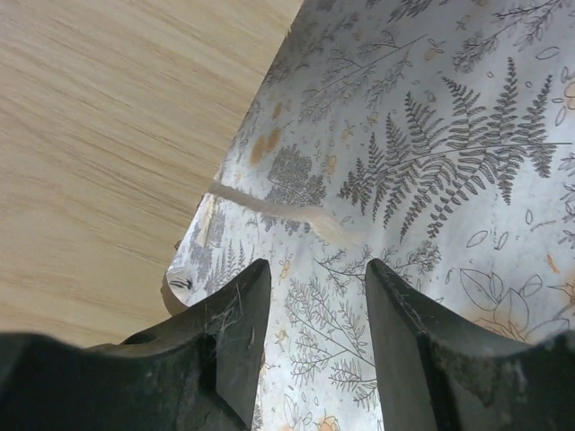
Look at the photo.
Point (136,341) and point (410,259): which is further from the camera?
point (410,259)
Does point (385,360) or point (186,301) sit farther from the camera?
point (186,301)
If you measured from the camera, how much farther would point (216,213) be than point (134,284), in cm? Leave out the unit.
43.1
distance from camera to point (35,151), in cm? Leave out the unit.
10.3
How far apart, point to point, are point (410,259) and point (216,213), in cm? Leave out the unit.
38.2
